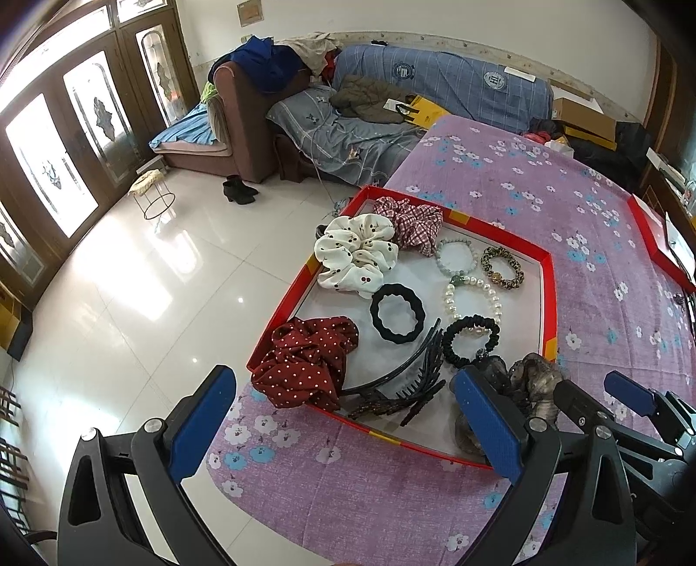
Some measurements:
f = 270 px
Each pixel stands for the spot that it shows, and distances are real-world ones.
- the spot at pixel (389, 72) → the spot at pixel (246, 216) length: 133cm.
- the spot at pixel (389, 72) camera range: 127cm.
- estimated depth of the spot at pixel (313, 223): 149cm.
